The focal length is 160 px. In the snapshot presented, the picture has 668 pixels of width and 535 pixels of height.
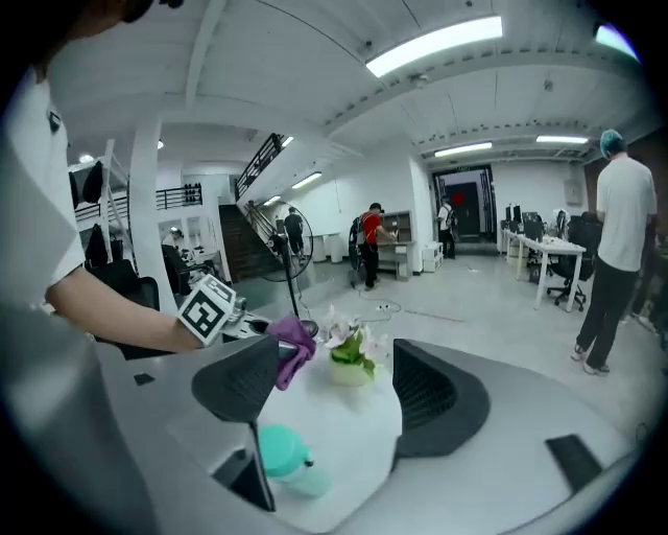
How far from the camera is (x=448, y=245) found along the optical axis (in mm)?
3701

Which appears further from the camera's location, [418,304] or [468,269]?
[468,269]

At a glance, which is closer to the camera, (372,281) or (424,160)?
(372,281)

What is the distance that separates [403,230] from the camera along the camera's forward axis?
2.925 meters

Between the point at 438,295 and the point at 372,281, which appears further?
the point at 372,281

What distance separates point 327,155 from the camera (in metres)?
3.337

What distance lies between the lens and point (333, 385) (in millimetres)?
379

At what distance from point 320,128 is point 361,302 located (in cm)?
295.1

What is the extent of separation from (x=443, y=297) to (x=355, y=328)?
222.8cm

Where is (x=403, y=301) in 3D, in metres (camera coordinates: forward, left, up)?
(2.139, -0.970, -0.579)

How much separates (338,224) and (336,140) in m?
1.933

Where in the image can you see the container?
[284, 460]

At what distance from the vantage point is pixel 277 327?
0.861 ft

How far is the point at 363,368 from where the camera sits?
1.079 ft

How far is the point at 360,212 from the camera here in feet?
11.426

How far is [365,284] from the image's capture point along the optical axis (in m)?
2.823

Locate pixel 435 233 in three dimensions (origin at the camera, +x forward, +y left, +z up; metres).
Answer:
(3.880, -2.728, 0.758)

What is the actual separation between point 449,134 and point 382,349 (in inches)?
159.40
